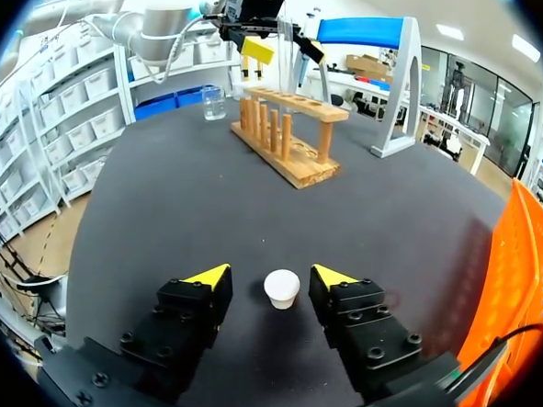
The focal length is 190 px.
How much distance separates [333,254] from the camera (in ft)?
0.51

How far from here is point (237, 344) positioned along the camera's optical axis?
3.98 inches

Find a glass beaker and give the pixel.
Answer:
(212, 101)

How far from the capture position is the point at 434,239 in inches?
6.03

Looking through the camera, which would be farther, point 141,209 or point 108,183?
point 108,183

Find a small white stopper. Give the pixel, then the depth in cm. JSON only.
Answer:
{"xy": [283, 288], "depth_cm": 10.9}

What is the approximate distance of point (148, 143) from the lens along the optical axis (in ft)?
1.21

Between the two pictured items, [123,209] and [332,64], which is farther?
[332,64]

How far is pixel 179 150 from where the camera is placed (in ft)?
1.06

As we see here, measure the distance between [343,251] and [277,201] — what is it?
3.46 inches

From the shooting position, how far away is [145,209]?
0.20 m

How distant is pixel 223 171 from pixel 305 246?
0.16 metres

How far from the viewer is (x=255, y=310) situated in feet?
0.40

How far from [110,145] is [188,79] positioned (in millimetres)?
1192

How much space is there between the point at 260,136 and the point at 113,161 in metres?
0.33

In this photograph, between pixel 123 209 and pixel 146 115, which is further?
pixel 146 115

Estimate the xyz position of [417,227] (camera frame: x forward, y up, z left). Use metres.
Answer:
(0.168, -0.028, -0.161)

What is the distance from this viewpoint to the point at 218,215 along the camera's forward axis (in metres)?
0.20

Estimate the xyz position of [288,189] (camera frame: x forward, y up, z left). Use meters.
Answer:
(0.223, 0.016, -0.020)
